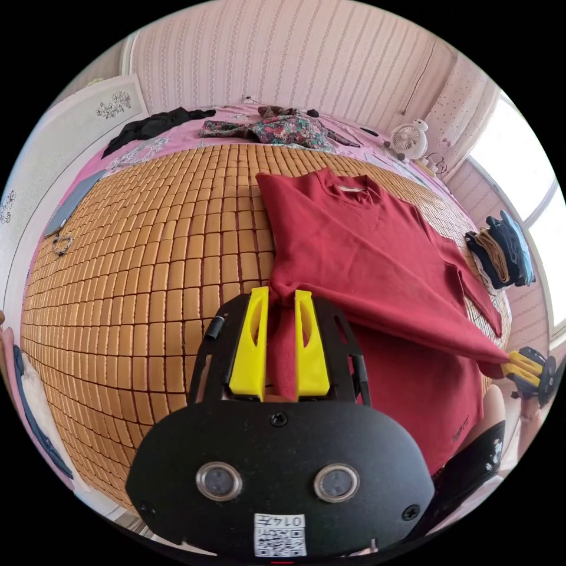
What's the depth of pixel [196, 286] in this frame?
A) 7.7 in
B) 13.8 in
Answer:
A)
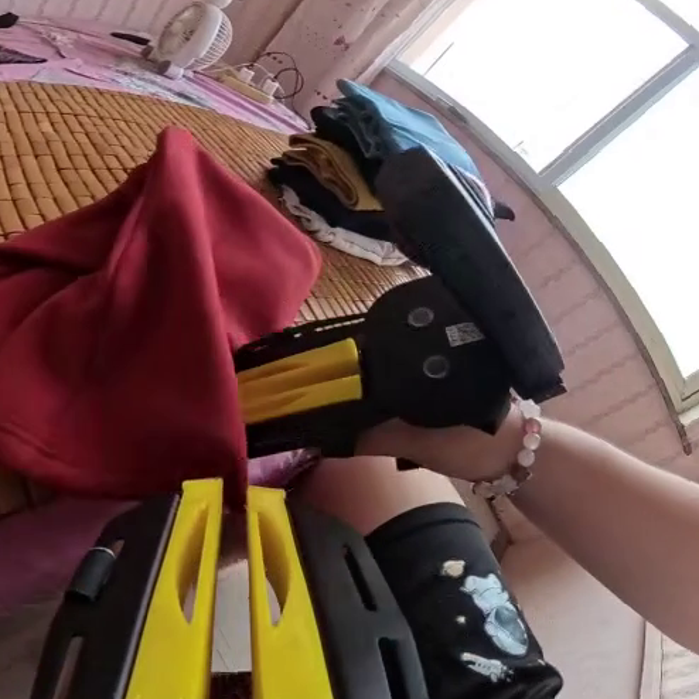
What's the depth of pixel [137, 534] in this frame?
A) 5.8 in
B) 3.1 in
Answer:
B)
